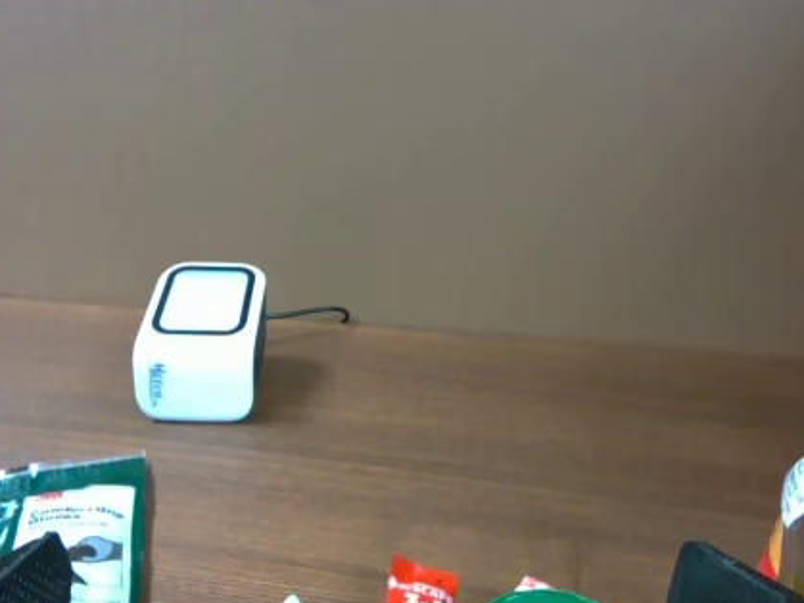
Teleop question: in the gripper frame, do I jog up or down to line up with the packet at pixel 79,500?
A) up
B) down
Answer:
B)
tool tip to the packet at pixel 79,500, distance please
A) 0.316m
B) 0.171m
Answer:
A)
